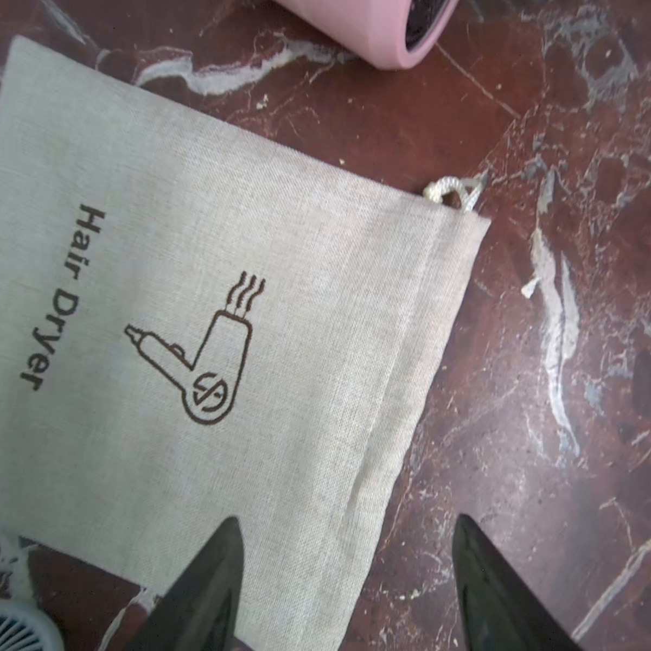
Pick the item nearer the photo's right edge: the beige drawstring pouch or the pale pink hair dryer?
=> the pale pink hair dryer
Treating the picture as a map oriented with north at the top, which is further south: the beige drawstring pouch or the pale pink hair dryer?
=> the beige drawstring pouch
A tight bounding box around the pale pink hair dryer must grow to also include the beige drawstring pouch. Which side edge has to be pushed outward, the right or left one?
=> left
